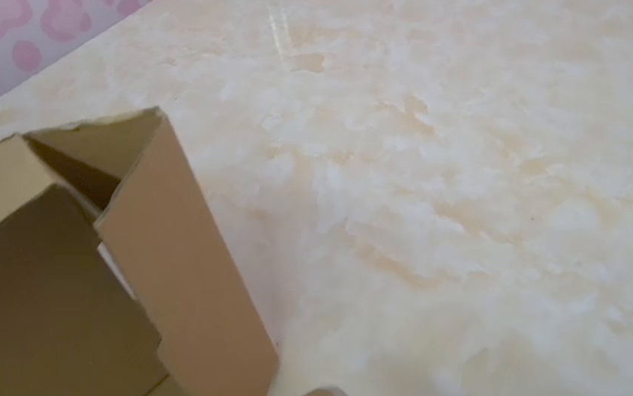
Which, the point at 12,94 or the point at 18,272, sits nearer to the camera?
the point at 18,272

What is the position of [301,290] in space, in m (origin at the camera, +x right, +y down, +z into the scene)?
(-0.010, 0.051, 0.296)

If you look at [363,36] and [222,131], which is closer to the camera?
[222,131]

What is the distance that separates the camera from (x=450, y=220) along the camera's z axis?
312 mm

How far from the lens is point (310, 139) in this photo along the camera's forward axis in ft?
1.259

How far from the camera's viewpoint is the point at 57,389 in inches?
8.80

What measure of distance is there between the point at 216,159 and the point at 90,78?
0.683 feet

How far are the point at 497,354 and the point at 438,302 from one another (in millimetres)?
38

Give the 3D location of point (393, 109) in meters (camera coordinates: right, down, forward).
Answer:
(0.059, -0.064, 0.390)

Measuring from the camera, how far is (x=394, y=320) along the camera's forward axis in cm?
27.5

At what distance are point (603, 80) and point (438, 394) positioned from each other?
25.6 cm

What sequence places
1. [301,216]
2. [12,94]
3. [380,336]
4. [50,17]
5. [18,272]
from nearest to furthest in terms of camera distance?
[18,272] < [380,336] < [301,216] < [12,94] < [50,17]

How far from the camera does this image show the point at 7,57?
0.580m

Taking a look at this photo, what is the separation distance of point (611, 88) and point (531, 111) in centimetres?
5.8

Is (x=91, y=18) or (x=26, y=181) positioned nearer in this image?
(x=26, y=181)

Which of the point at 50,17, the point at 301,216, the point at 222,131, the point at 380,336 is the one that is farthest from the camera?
the point at 50,17

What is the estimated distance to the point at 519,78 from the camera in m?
0.389

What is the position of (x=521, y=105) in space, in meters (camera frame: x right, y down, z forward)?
(0.146, -0.062, 0.369)

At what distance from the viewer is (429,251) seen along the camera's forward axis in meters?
0.300

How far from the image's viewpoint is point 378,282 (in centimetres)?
29.1

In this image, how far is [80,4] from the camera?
62.3cm

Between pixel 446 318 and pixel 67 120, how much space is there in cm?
37.5

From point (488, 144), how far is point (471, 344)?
141 millimetres
